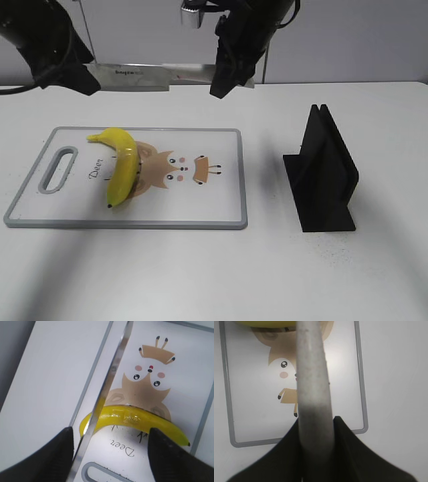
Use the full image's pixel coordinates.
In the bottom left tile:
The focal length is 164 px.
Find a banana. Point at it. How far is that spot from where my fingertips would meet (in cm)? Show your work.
Where the fingertips would meet: at (110, 444), depth ≈ 12.0 cm
Banana: at (133, 420), depth ≈ 27.3 cm
Ahead = object depth − fingertip depth = 27.3 − 12.0 = 15.3 cm
Right of the fingertips ≈ 4.1 cm
Down from the fingertips ≈ 0.5 cm
Distance = √(ahead² + right² + down²) = √(15.3² + 4.1² + 0.5²) = 15.8 cm
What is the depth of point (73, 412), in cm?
33.3
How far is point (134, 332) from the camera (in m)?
0.33
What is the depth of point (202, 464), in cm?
7.4
